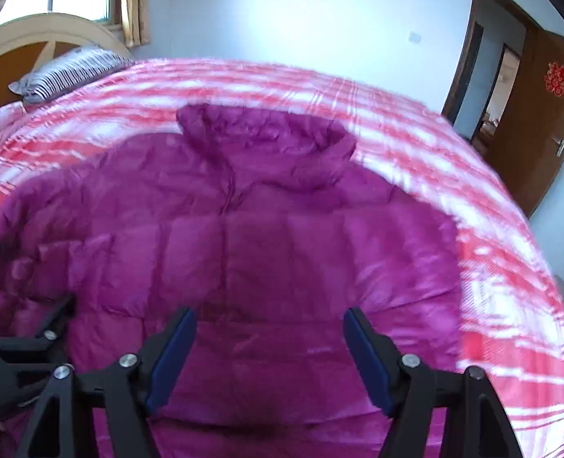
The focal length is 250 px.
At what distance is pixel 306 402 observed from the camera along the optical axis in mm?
113

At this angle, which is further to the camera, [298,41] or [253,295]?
[298,41]

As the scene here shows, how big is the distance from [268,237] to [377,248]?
86 millimetres

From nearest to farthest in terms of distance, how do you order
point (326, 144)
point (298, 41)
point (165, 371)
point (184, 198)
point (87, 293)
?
1. point (165, 371)
2. point (87, 293)
3. point (184, 198)
4. point (326, 144)
5. point (298, 41)

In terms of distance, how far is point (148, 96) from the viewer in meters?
0.505

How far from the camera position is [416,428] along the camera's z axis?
4.1 centimetres

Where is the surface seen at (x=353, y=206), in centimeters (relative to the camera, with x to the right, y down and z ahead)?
(7.1, -2.3, 23.9)

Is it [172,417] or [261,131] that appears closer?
[172,417]

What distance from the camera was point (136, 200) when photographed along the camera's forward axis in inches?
7.56

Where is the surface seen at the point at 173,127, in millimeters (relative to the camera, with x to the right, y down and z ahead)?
(-178, -173, 365)

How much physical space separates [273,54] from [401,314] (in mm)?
2011

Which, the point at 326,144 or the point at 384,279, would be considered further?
the point at 326,144

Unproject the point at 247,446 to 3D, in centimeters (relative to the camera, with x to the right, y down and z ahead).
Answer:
(-1.7, 11.5, 9.4)

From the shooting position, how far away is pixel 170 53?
5.346 feet

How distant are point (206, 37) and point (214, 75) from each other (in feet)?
4.606

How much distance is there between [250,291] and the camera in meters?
0.156

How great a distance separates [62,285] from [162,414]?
0.392 feet

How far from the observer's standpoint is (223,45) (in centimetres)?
157.0

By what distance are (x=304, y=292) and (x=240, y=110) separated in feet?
0.826

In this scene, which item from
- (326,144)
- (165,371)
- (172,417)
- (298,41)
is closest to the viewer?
(165,371)

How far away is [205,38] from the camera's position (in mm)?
1535

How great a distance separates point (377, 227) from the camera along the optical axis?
0.202 m

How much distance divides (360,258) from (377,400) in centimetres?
12.5
